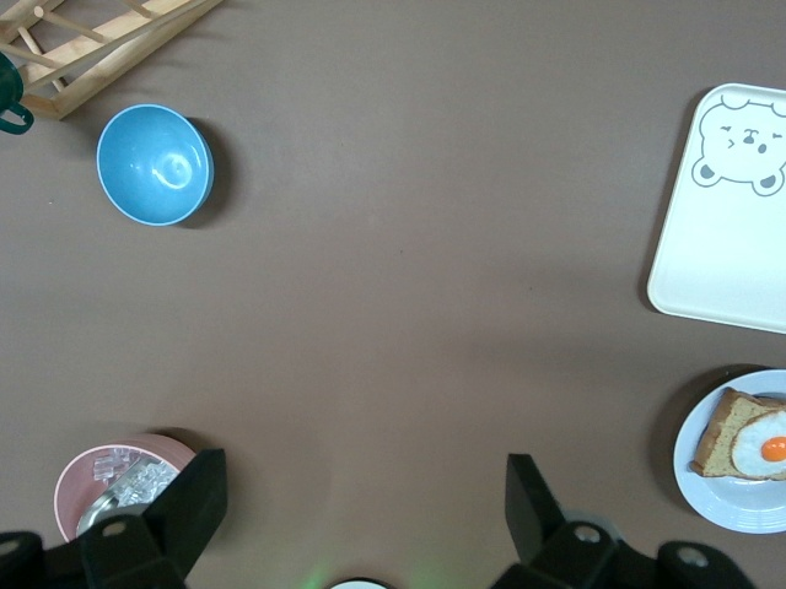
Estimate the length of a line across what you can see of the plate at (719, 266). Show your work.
True span ≈ 27.2 cm
Edges: (716, 87), (716, 322)
Span in pixels = 322 - 87 = 235 px
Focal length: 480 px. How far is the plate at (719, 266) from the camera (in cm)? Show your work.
Depth = focal length · true span / span in pixels = 480 · 27.2 / 235 = 55.6 cm
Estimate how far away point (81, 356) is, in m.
0.653
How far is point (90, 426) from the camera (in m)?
0.673
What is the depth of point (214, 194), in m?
0.596
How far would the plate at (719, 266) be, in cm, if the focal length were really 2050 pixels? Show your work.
Depth = focal length · true span / span in pixels = 2050 · 27.2 / 235 = 237.3 cm
